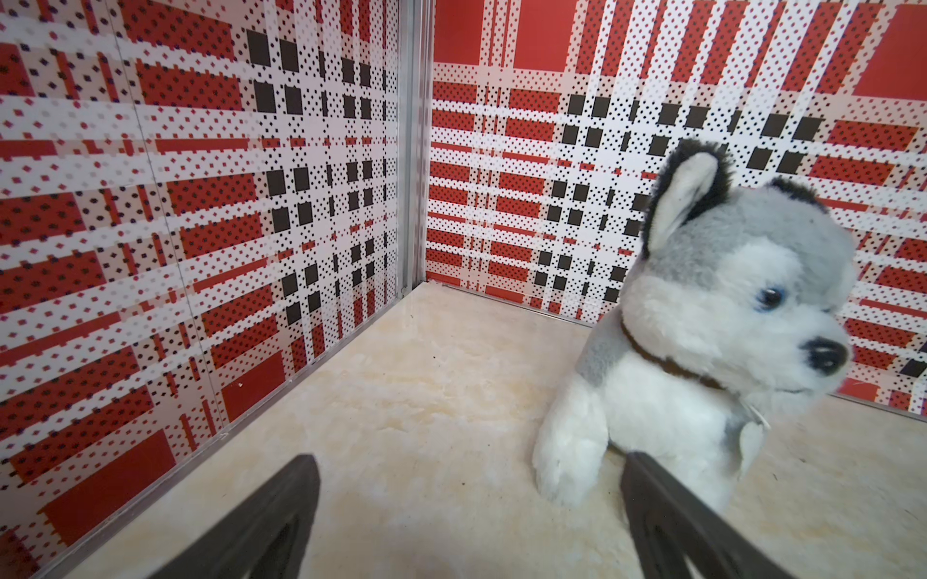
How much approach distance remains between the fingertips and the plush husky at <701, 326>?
The plush husky at <701, 326> is 7.7cm ahead.

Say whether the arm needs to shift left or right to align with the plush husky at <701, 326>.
Hmm, right.

